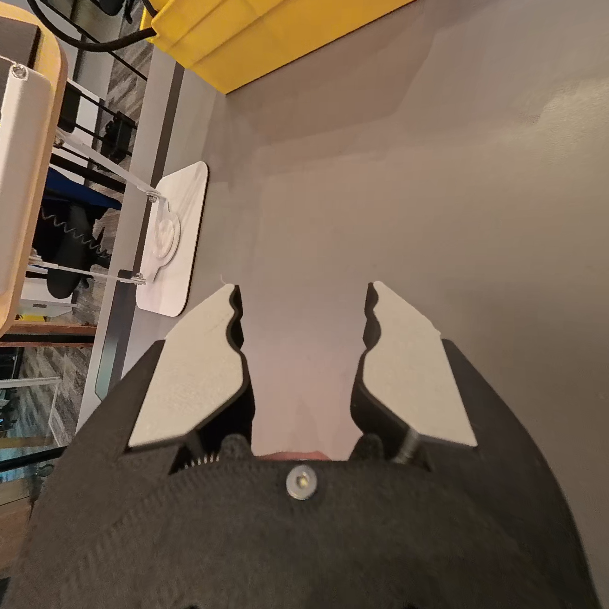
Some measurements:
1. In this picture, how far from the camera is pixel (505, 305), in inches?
~5.7 inches
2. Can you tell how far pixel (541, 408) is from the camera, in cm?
~13.1 centimetres
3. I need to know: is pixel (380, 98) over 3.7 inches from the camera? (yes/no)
Yes
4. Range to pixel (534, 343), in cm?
~13.5 centimetres
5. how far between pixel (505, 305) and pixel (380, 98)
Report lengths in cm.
~18.8 centimetres
